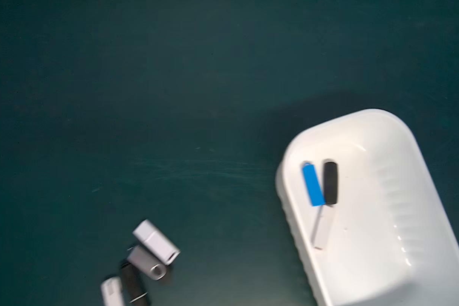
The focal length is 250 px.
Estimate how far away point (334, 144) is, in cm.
33.7
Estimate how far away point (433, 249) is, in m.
0.302
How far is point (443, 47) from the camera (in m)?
0.376
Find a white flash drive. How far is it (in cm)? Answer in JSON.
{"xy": [149, 235], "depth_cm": 29.6}
